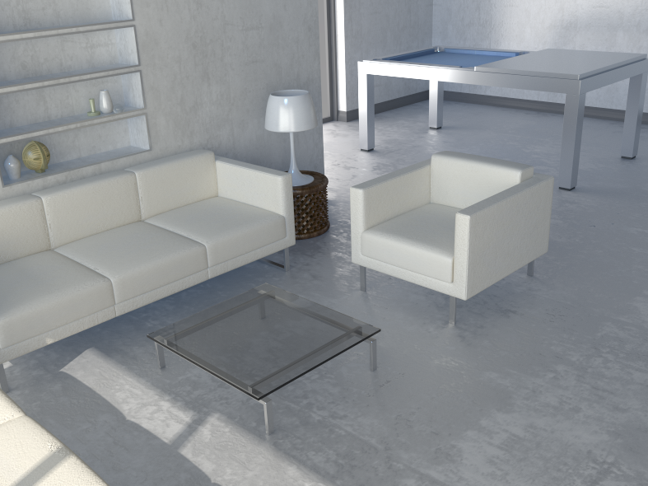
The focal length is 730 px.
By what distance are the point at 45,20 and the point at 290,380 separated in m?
2.52

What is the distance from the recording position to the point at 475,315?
3.75 meters

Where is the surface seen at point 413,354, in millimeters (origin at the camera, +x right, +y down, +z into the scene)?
(418, 521, 3414)

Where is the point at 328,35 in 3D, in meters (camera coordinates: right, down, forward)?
(0.04, -2.21, 7.81)

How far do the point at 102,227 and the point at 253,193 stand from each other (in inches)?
35.2

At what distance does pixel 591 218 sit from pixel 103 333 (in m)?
3.26

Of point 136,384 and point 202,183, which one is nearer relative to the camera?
point 136,384

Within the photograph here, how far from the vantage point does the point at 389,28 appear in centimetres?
823

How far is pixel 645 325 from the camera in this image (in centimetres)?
359

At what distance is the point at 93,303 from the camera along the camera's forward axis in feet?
11.2

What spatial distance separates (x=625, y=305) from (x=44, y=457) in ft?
9.56

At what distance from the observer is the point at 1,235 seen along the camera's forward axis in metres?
3.62

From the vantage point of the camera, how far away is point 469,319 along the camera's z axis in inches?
146

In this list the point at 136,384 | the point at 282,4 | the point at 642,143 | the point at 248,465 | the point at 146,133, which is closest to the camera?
the point at 248,465

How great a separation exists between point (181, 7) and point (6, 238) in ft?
5.67

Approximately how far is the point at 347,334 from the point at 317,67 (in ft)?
8.71

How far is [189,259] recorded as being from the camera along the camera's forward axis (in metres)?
3.76

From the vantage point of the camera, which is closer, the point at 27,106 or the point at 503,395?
the point at 503,395

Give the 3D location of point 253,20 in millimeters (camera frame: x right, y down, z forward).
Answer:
(-462, -1448, 4768)

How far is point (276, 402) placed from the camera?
3.08m

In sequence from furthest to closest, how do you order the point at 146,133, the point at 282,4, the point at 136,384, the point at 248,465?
the point at 282,4 > the point at 146,133 > the point at 136,384 > the point at 248,465

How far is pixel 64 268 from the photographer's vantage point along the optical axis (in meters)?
3.55

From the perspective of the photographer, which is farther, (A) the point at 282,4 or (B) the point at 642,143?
(B) the point at 642,143
